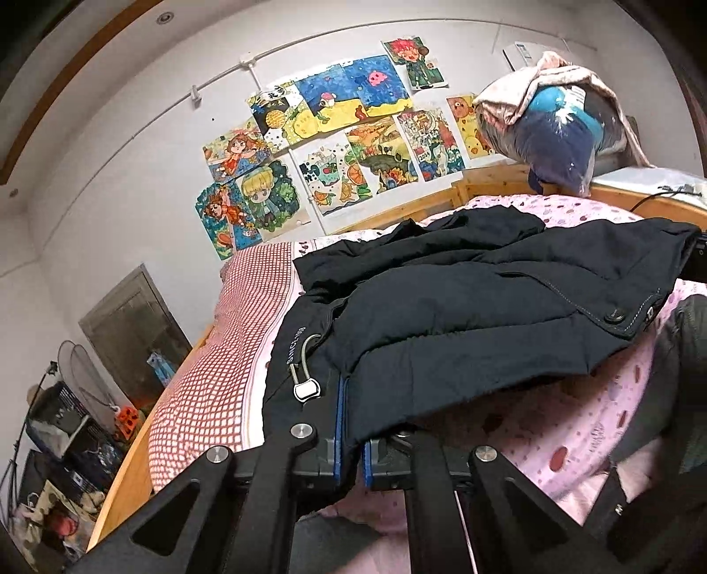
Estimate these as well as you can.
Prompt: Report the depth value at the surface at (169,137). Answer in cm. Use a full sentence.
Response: From the viewpoint of this photo, the surface at (169,137) is 97.9 cm away.

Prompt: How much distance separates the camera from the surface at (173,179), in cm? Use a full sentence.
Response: The surface at (173,179) appears at a camera distance of 107.9 cm.

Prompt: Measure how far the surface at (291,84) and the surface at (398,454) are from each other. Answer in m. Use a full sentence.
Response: As the crow flies, the surface at (291,84) to the surface at (398,454) is 1.467 m.

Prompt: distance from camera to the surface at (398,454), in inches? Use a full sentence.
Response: In this image, the depth of the surface at (398,454) is roughly 2.9 in.

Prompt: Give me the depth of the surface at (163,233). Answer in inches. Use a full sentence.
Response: The surface at (163,233) is at a depth of 46.6 in.

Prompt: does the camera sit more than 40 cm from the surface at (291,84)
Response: Yes

